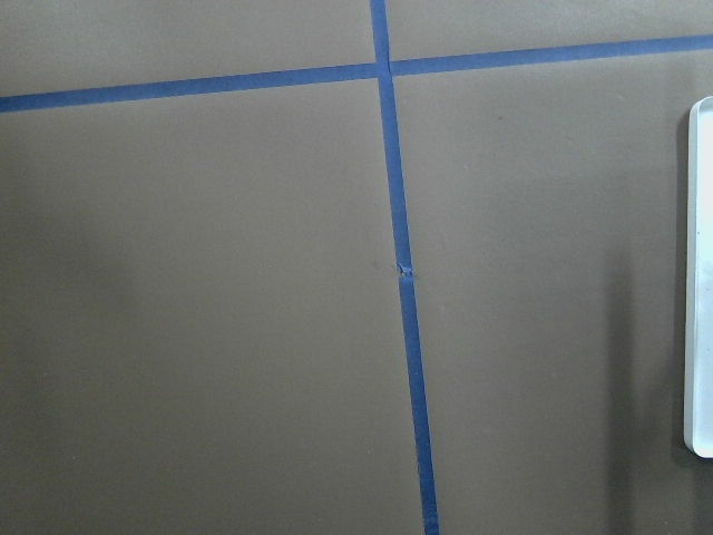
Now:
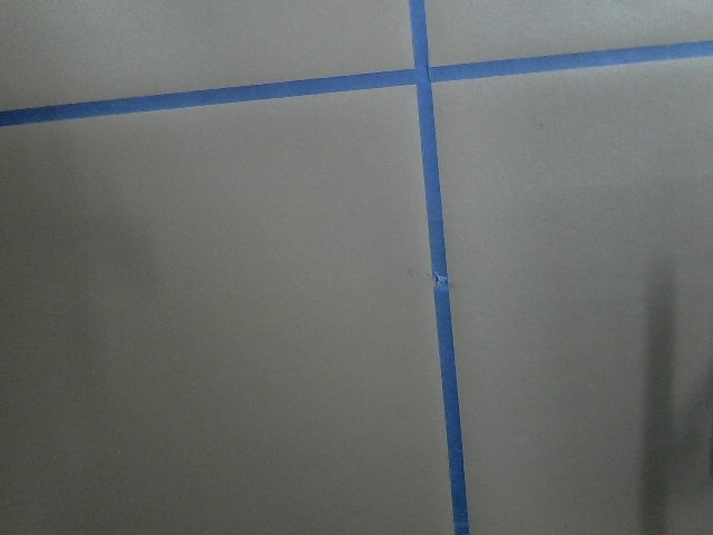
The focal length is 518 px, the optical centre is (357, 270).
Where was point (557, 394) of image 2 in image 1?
[522, 383]
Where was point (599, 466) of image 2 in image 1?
[565, 454]
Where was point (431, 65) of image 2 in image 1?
[392, 59]
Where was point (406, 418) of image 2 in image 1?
[373, 412]
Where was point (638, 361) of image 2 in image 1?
[599, 349]
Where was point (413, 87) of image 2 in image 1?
[375, 80]
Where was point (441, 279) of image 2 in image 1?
[406, 270]
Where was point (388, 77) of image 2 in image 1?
[349, 70]
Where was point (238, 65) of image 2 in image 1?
[199, 57]
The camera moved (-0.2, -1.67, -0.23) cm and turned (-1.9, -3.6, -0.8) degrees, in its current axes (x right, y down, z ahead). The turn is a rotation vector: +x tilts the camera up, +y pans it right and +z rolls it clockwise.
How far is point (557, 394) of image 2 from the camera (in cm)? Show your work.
Match in image 1: (522, 383)
Lens distortion: small
Without the rotation = (522, 383) rotated by (1.9, 3.6, 0.8) degrees = (556, 370)
Disparity in y = 370 - 394 = -24 px
Pixels from centre = 370 - 270 = 100 px
Depth = (focal length · move down - pixels from centre · move ahead) / disparity = (518 · (-1.67) - 100 · (-0.23)) / (-24) = (-865.06 - (-23)) / (-24) = -842.06 / (-24) = 35.1 cm
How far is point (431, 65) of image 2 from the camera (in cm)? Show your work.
Match in image 1: (392, 59)
Lens distortion: small
Without the rotation = (392, 59) rotated by (1.9, 3.6, 0.8) degrees = (429, 38)
Disparity in y = 38 - 65 = -27 px
Pixels from centre = 38 - 270 = -232 px
Depth = (focal length · move down - pixels from centre · move ahead) / disparity = (518 · (-1.67) - (-232) · (-0.23)) / (-27) = (-865.06 - 53.36) / (-27) = -918.42 / (-27) = 34.0 cm
